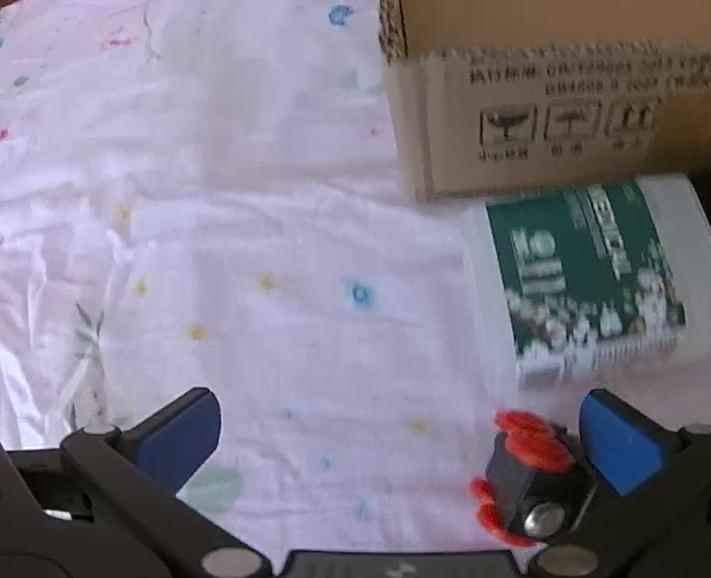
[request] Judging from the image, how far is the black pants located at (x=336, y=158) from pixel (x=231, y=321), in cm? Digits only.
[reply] not in frame
[request] Where in the image can you see the white container?
[reply] (x=590, y=280)
[request] Locate the cardboard box and estimate the distance from the camera (cm).
[reply] (x=636, y=111), 18.2 cm
